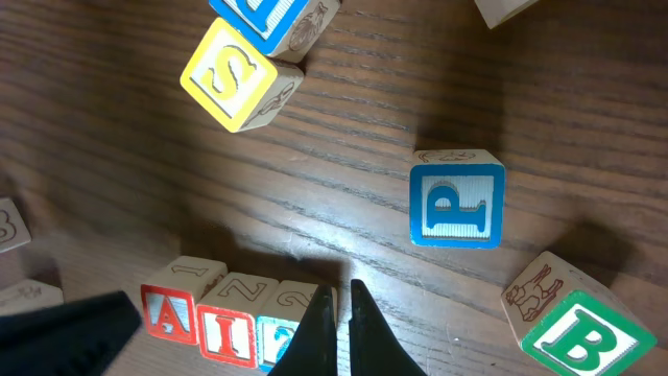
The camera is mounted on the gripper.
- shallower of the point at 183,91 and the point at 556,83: the point at 556,83
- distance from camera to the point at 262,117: 13.9cm
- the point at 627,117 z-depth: 11.9cm
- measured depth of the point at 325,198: 15.6cm
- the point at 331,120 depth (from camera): 14.6cm
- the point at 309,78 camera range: 14.4cm
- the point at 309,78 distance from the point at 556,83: 9.4cm
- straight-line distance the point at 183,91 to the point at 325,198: 8.5cm
